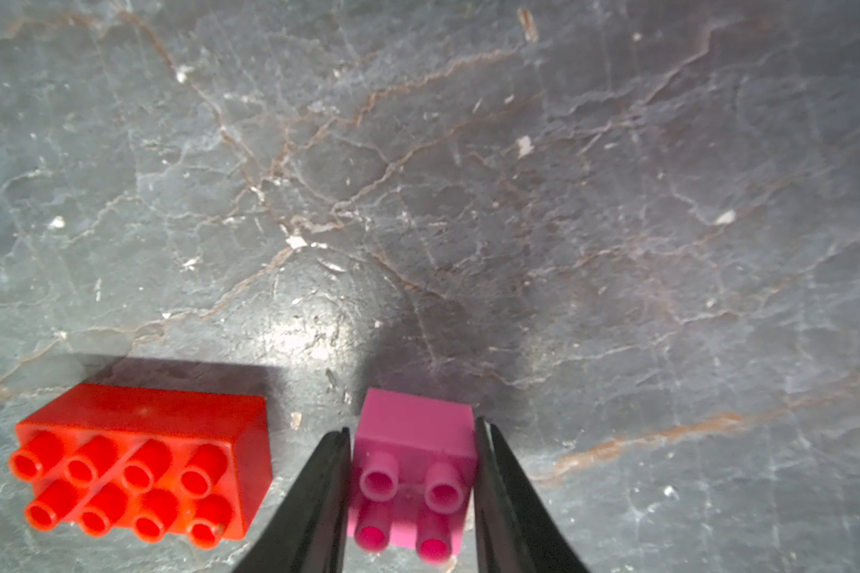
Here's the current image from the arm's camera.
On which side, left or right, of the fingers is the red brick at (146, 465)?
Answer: Left
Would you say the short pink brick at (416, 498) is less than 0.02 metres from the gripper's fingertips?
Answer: Yes
